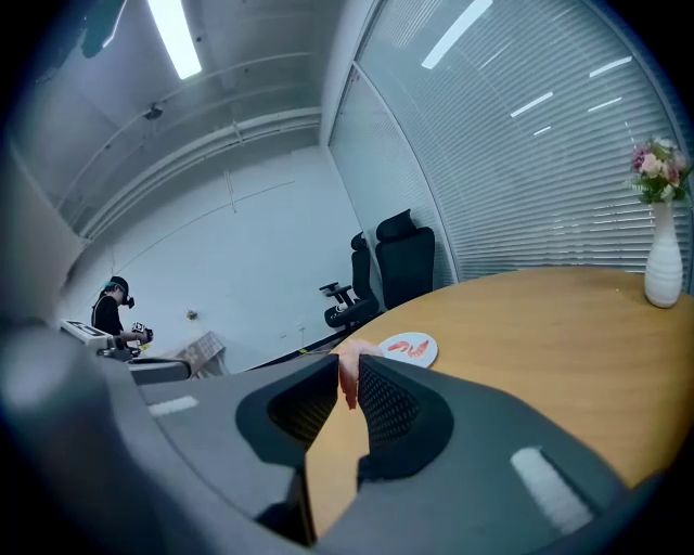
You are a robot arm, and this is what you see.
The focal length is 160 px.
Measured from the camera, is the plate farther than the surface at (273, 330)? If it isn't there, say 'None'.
nope

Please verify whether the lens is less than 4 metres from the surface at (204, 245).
yep

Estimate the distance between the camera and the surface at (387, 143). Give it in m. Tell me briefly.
Depth: 0.91 metres.

